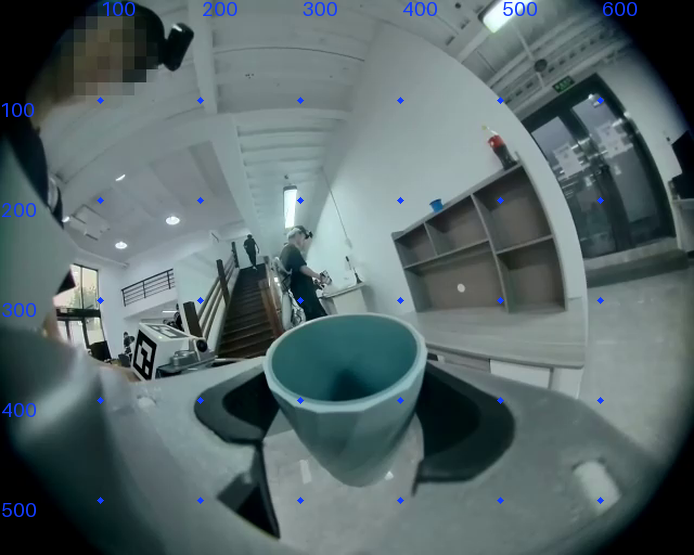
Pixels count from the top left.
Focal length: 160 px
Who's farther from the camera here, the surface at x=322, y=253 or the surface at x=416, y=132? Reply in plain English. I think the surface at x=322, y=253.
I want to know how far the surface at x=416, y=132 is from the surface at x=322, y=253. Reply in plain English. My estimate is 2.82 m.
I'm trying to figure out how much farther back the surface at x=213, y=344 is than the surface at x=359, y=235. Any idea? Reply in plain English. Around 0.61 m deeper.
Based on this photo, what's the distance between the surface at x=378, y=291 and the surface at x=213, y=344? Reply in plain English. The distance is about 3.18 m.
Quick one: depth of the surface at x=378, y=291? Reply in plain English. Roughly 1.80 m from the viewpoint.
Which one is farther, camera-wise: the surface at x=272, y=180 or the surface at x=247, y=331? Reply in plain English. The surface at x=247, y=331 is more distant.
